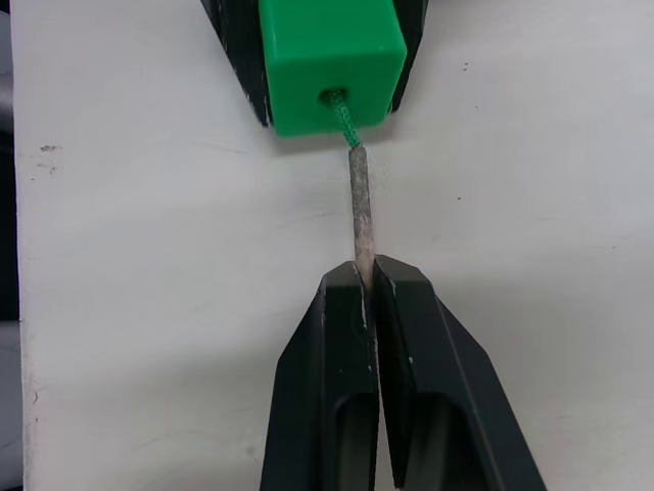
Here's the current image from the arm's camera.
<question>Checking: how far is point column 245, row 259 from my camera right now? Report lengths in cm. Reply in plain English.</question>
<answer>Point column 245, row 259 lies at roughly 10 cm from the camera.</answer>
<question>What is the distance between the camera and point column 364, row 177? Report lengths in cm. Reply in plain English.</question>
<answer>From the lens, point column 364, row 177 is about 10 cm away.</answer>
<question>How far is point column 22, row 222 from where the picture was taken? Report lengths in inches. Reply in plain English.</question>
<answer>From the viewpoint of this photo, point column 22, row 222 is 4 in away.</answer>
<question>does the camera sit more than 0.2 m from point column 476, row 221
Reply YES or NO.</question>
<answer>NO</answer>
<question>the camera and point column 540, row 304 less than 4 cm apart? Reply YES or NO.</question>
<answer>NO</answer>
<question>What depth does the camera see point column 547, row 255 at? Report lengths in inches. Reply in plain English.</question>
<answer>Point column 547, row 255 is at a depth of 4 in.</answer>
